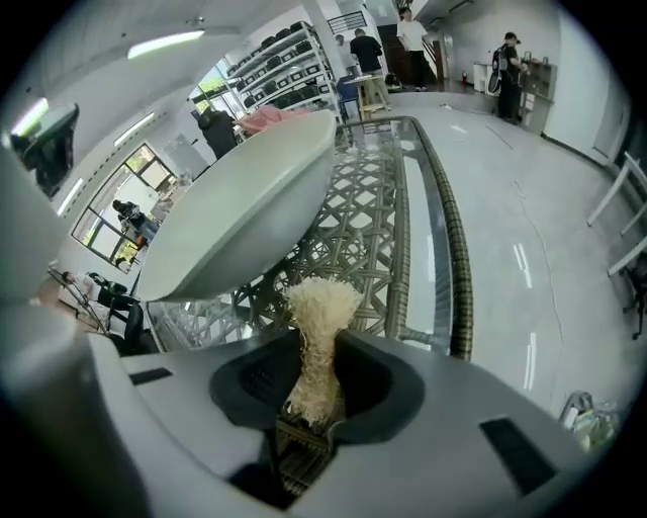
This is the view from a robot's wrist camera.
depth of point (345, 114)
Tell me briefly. I'd estimate 2.32 m.
